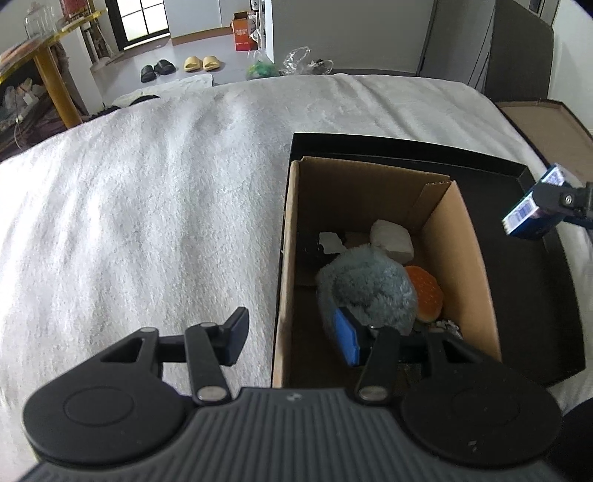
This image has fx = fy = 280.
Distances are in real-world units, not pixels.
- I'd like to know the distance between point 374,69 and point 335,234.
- Approximately 150.8 centimetres.
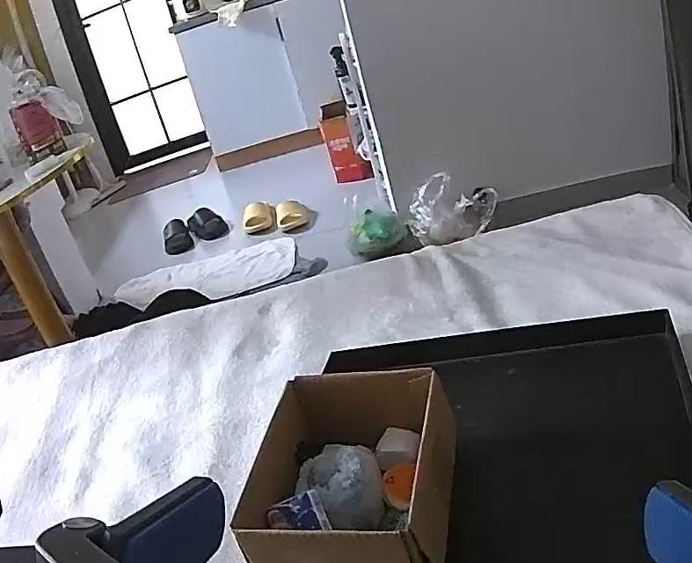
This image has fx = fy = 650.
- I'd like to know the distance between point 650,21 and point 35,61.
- Approximately 295.8 centimetres.
